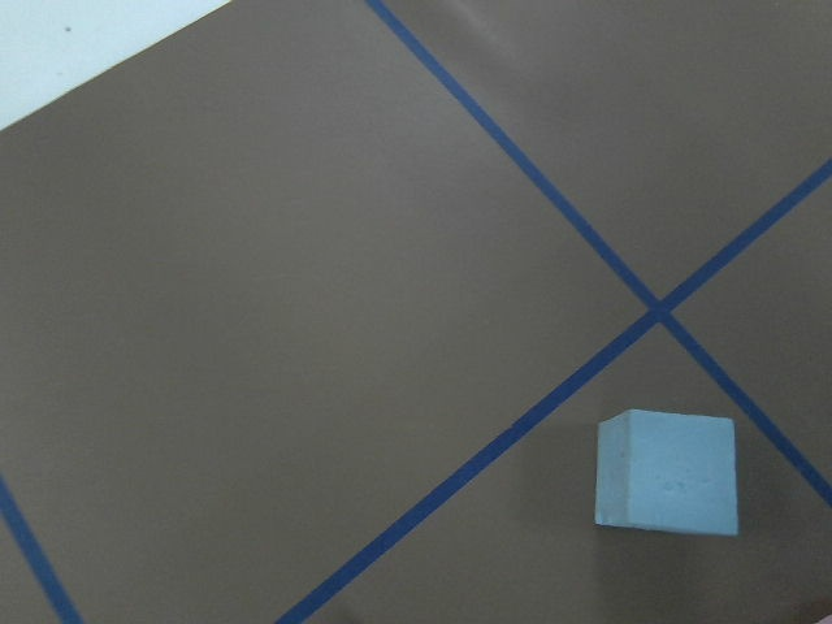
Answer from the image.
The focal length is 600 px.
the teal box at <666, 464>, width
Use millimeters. About 76 millimeters.
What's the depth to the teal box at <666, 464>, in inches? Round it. Estimated at 13 inches.
